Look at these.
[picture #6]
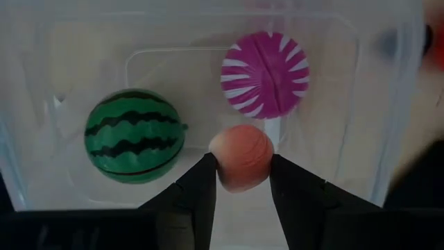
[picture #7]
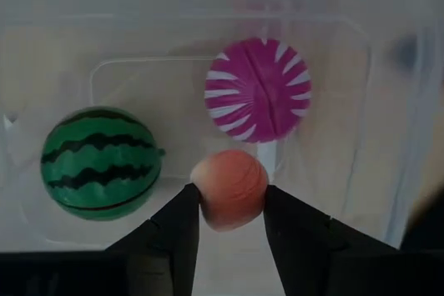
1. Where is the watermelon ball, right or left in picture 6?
Left
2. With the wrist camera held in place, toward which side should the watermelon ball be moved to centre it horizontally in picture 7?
Right
